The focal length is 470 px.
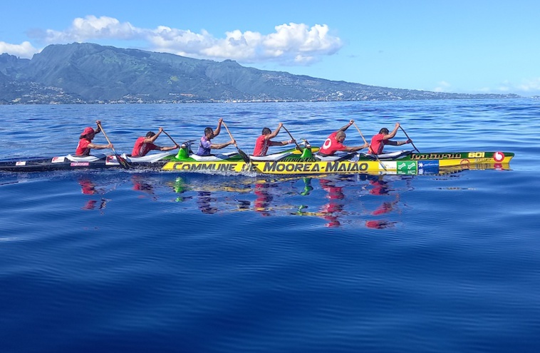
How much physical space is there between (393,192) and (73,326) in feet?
36.6

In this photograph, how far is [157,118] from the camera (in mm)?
70500

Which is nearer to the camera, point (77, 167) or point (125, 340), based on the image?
point (125, 340)

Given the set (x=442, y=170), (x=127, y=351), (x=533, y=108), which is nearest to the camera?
(x=127, y=351)

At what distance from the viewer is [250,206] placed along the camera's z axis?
44.5ft

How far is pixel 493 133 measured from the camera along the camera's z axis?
34969 mm

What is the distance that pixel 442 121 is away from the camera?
1992 inches

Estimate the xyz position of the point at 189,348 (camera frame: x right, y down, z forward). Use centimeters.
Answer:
(-100, 214, 591)

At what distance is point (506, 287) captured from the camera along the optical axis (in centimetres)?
754

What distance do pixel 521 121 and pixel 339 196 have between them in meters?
38.7

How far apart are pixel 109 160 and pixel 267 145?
6.55m

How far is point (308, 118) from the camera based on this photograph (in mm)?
63281

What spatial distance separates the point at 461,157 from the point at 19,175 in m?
18.0

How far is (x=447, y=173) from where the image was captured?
18.6 metres

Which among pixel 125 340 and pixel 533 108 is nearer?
pixel 125 340

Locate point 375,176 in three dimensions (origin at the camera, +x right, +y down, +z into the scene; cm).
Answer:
(403, 0, 1823)

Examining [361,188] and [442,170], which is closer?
[361,188]

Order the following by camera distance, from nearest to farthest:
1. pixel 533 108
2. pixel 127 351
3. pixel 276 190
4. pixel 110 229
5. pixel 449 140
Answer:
pixel 127 351 < pixel 110 229 < pixel 276 190 < pixel 449 140 < pixel 533 108

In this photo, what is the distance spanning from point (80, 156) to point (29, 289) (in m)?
12.8

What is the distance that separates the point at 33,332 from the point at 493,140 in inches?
1190

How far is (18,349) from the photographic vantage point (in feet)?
19.2

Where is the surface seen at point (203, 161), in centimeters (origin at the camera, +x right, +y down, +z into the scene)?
(-269, -60, 1917)

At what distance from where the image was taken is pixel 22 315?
6.77 m
